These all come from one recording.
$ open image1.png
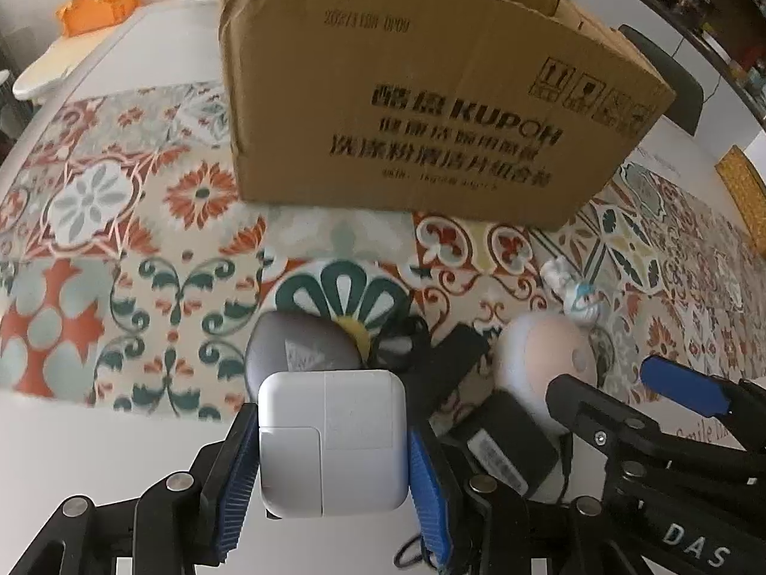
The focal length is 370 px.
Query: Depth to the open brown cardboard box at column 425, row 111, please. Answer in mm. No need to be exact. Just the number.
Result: 146
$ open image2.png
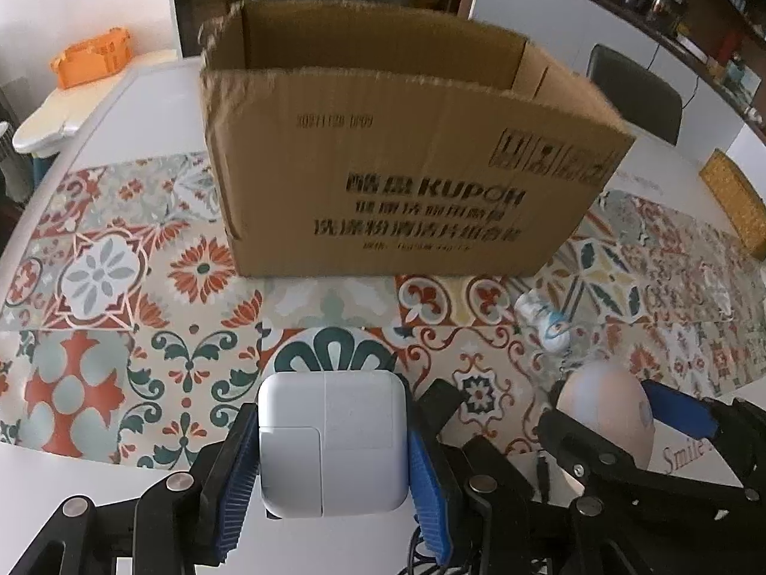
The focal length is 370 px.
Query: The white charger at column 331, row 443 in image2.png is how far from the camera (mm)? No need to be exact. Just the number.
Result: 96
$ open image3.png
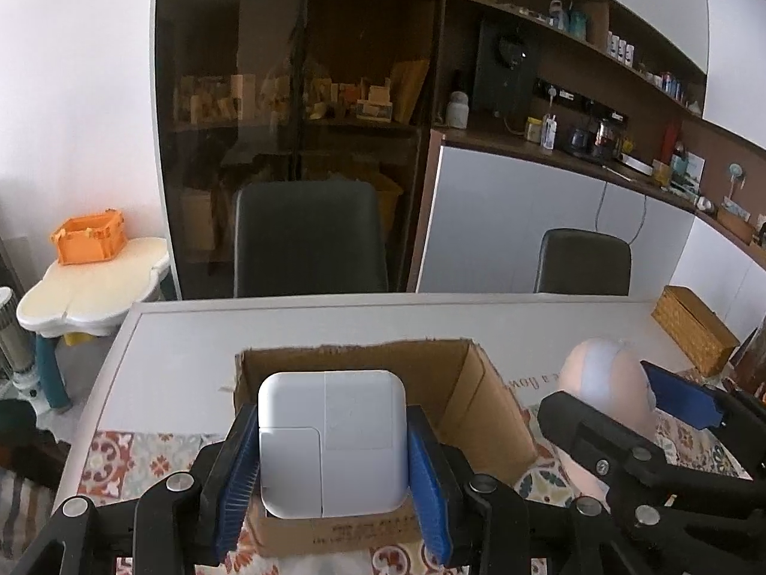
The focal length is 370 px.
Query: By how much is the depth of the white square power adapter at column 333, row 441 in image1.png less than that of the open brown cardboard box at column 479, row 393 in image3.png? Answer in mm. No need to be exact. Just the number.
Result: 245
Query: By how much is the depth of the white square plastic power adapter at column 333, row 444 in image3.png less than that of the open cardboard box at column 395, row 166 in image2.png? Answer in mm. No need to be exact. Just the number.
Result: 68
